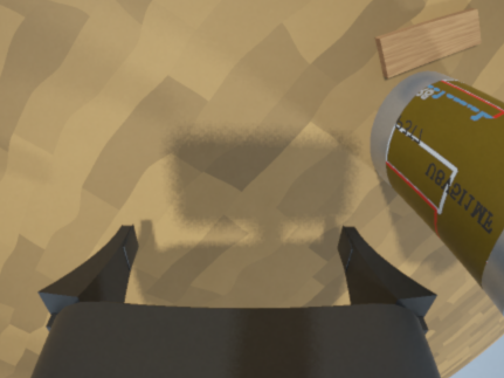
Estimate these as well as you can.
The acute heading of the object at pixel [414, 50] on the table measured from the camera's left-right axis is 21 degrees.
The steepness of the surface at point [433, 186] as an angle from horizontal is 90 degrees.
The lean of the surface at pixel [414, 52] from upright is 90 degrees.
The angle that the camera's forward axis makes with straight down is 35 degrees.
